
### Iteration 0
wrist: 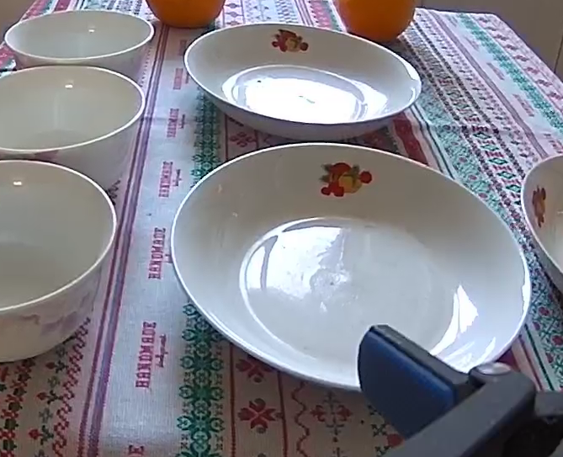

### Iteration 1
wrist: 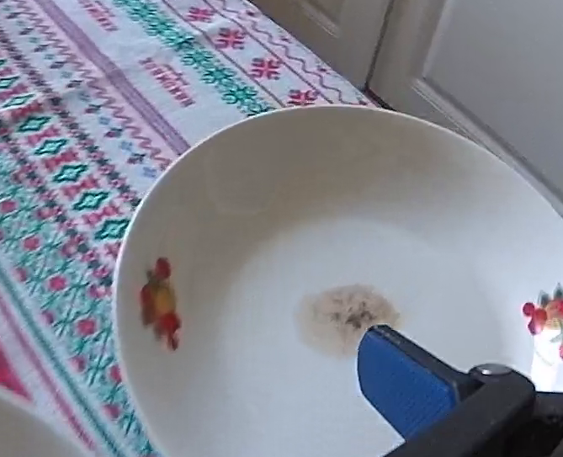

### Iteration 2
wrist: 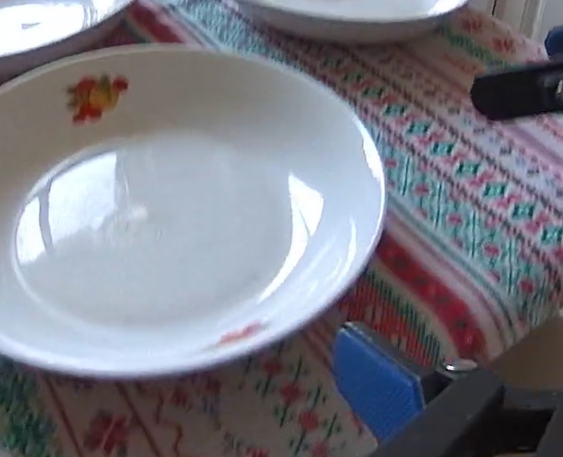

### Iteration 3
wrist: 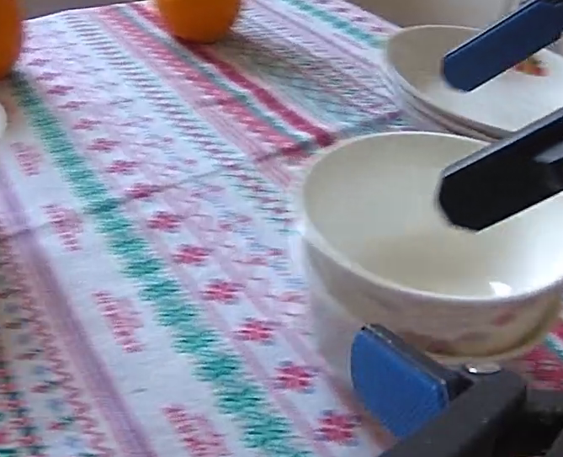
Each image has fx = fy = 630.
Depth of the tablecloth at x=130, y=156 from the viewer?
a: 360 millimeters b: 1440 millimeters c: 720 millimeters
a: 360 millimeters

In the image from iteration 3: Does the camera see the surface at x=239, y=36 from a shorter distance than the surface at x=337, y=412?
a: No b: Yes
a: No

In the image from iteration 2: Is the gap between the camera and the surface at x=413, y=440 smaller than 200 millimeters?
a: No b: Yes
b: Yes

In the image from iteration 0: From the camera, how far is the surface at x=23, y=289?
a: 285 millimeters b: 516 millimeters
a: 285 millimeters

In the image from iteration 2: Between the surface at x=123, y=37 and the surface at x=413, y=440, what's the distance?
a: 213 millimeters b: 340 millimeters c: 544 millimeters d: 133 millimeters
b: 340 millimeters

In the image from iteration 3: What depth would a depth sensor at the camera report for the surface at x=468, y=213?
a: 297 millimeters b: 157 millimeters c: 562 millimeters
b: 157 millimeters

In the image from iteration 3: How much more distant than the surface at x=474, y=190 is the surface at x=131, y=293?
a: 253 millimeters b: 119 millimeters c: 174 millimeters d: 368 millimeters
b: 119 millimeters

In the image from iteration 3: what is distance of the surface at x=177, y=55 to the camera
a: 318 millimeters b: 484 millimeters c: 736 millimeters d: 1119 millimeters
b: 484 millimeters

